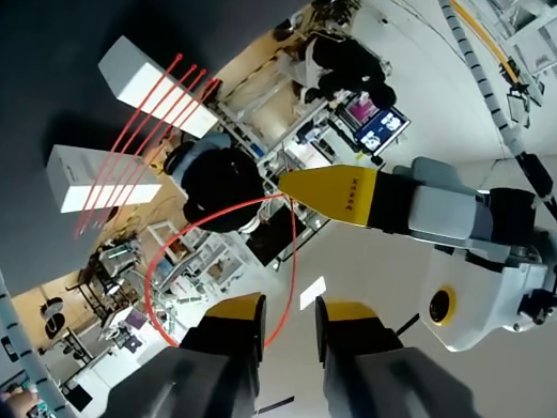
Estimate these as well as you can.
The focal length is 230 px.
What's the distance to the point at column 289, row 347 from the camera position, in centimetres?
Maybe 277.5 centimetres.

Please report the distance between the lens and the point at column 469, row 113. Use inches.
About 70.3 inches.

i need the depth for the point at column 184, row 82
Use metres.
The depth is 0.416 metres.

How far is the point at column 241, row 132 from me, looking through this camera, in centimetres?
233.4 centimetres.

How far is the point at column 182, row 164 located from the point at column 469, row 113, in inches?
Roughly 122.0 inches.

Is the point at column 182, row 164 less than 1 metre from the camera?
No.

